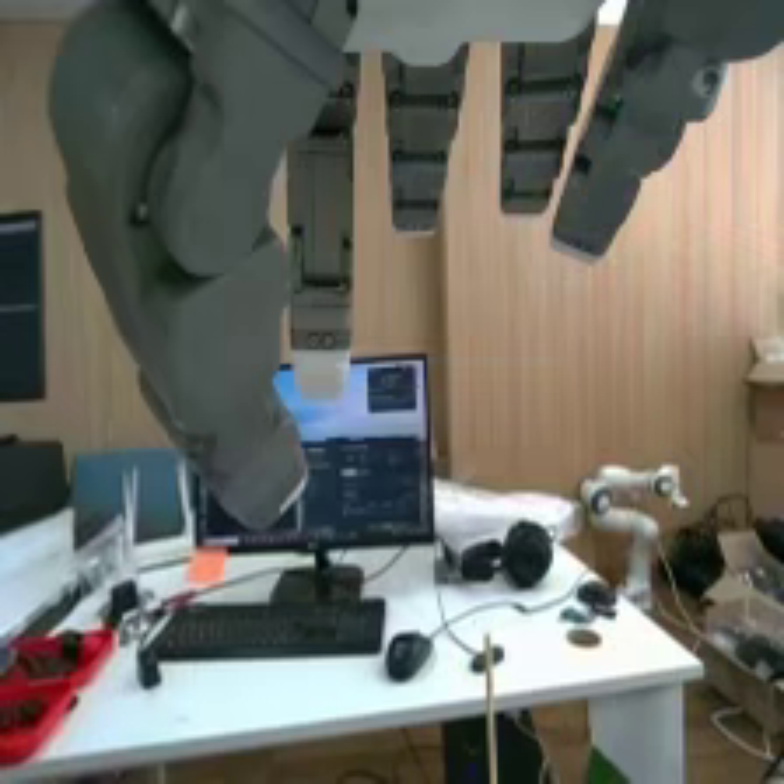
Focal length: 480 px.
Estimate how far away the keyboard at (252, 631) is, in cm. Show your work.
Real size ~ 43.4 cm
Opposite edges: (158, 635), (382, 627)
Size in pixels = sqrt((382 - 158)**2 + (635 - 627)**2) = 224 px
Depth = focal length * real size / size in pixels = 480 * 43.4 / 224 = 93.0 cm
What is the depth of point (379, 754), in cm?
181.1
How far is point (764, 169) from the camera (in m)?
2.864
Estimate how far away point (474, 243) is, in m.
2.599
